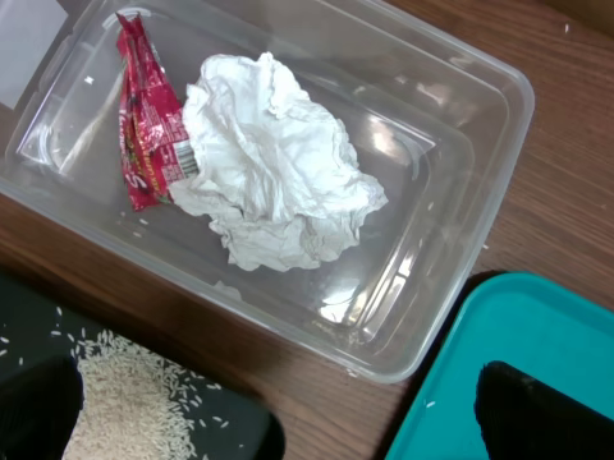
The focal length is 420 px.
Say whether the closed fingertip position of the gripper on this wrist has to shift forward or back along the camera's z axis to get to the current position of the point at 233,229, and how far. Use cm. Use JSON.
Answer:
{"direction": "forward", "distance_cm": 20.4}

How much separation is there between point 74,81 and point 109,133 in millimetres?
51

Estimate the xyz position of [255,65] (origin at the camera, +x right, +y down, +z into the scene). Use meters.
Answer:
(-0.039, -0.122, 0.306)

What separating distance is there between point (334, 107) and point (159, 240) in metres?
0.171

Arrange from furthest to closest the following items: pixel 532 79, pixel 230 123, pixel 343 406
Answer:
pixel 532 79 > pixel 343 406 > pixel 230 123

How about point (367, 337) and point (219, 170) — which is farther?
point (367, 337)

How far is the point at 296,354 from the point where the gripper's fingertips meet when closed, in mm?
226

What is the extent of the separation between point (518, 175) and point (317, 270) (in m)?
0.179

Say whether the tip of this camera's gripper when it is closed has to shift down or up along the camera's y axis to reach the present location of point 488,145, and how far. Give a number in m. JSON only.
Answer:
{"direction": "up", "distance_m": 0.085}

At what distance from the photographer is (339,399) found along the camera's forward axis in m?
0.312

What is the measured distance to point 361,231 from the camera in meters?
0.324

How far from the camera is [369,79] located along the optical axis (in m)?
0.321

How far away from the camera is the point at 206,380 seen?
0.986ft

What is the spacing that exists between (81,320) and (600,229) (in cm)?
40.9

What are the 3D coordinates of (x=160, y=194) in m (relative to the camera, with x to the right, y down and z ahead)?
(-0.106, -0.025, 0.293)

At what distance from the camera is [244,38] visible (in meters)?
0.327

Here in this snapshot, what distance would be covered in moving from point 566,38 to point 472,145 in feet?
0.434

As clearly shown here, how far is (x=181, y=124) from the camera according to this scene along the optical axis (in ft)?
0.984

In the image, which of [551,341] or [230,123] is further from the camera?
[551,341]

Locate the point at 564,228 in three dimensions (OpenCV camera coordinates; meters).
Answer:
(0.204, -0.002, 0.342)

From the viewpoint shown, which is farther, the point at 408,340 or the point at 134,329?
the point at 134,329

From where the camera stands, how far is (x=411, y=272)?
1.065 feet

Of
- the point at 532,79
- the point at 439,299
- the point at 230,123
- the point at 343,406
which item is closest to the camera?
the point at 439,299

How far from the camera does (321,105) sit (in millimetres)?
331

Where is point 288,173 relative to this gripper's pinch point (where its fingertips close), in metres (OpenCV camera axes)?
(-0.006, -0.074, 0.197)

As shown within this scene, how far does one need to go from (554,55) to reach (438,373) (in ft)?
0.910

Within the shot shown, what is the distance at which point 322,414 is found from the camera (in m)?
0.310
